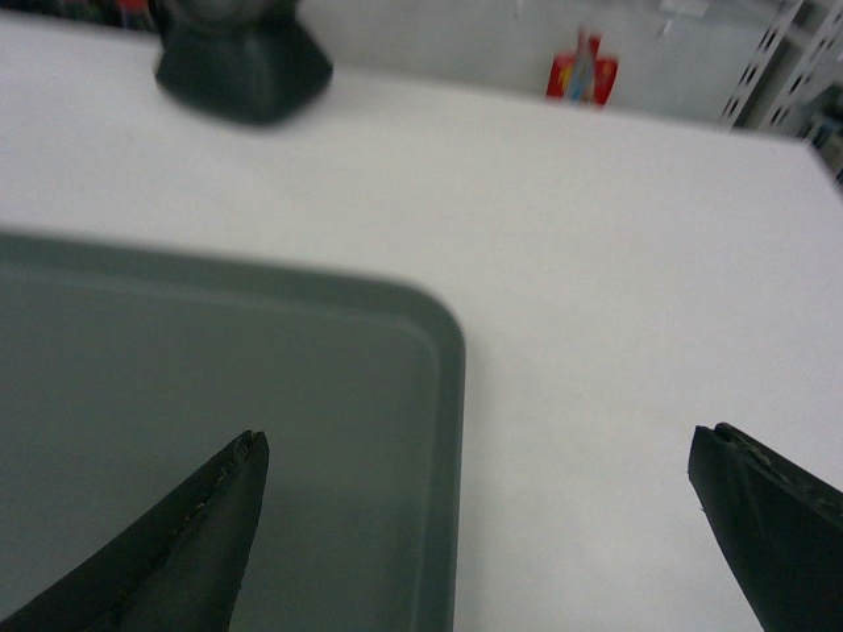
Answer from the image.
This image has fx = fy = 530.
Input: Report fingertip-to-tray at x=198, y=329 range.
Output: 14.7 centimeters.
